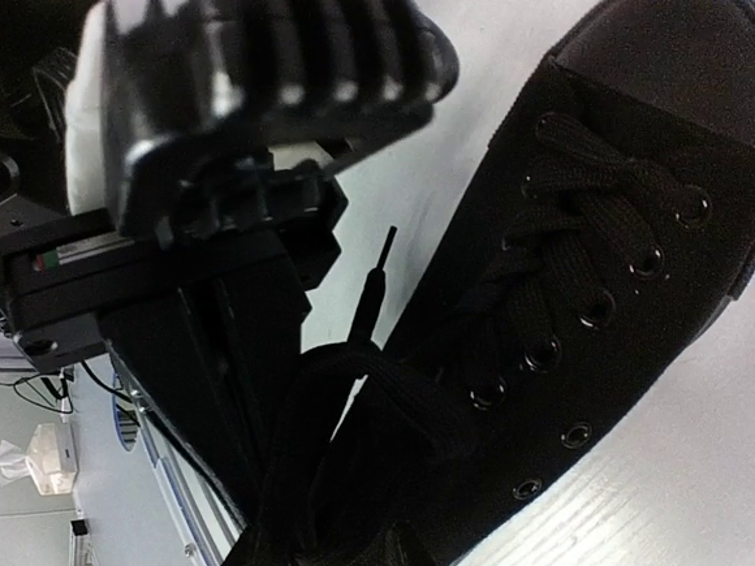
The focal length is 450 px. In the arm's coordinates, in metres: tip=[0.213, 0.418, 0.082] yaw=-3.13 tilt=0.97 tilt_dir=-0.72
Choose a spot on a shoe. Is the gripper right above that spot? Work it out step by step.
Shoe: at (596, 246)
Spot straight below the gripper: (400, 515)
Offset right in the image: about 0.049 m
Offset up in the image: about 0.064 m
Image right, in the arm's axes = (cos(yaw), sin(yaw)) = (cos(-3.13), sin(-3.13)) = (-1.000, -0.012)
Image up, in the arm's axes = (-sin(yaw), cos(yaw)) = (0.012, -1.000)
Move = offset right * image right + offset up * image up = 0.049 * (-1.000, -0.012) + 0.064 * (0.012, -1.000) = (-0.048, -0.065) m
Target = tip + move = (0.213, 0.418) + (-0.048, -0.065) = (0.165, 0.353) m
Length of the move = sqrt((-0.048)^2 + (-0.065)^2) = 0.081 m
Lined up (within 0.02 m)? 0.081 >= 0.02, so no
